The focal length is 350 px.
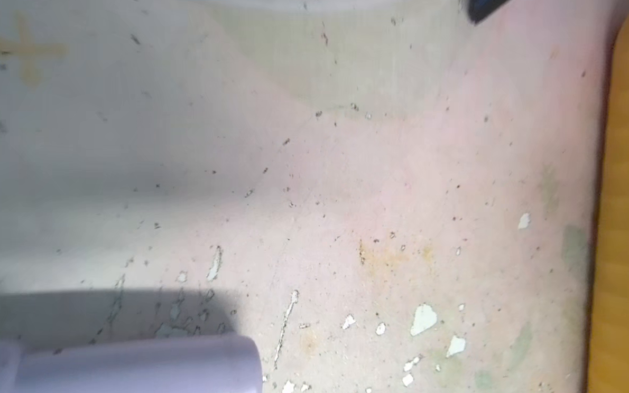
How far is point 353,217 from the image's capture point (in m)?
0.197

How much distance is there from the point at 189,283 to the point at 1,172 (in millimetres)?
81

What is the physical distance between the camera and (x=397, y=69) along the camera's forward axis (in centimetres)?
20.6

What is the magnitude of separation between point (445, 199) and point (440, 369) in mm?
105

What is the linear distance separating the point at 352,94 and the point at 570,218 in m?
0.197

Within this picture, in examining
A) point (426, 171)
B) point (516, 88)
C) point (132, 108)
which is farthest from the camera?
point (516, 88)

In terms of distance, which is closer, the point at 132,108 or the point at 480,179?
the point at 132,108

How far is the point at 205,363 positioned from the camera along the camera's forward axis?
133 millimetres

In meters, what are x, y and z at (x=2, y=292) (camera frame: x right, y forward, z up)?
(-0.123, 0.135, -0.035)

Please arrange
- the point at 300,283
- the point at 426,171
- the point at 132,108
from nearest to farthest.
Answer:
the point at 132,108, the point at 300,283, the point at 426,171

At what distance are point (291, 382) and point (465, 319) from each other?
4.90 inches

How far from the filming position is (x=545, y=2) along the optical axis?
24.6 cm

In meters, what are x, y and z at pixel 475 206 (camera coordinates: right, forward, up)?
(0.103, 0.231, -0.008)

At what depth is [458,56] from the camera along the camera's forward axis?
0.221 meters

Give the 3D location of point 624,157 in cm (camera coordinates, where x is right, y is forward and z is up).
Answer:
(21.6, 25.5, 2.4)

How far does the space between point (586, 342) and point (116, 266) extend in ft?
1.145

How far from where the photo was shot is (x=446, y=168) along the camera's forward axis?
0.221 m

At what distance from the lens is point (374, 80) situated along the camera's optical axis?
200mm

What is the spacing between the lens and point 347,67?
0.194 m

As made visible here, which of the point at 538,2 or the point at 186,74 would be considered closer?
the point at 186,74

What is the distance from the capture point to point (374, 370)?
0.669ft

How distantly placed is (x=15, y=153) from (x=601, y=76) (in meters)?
0.355

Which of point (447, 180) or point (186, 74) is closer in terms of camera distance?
point (186, 74)
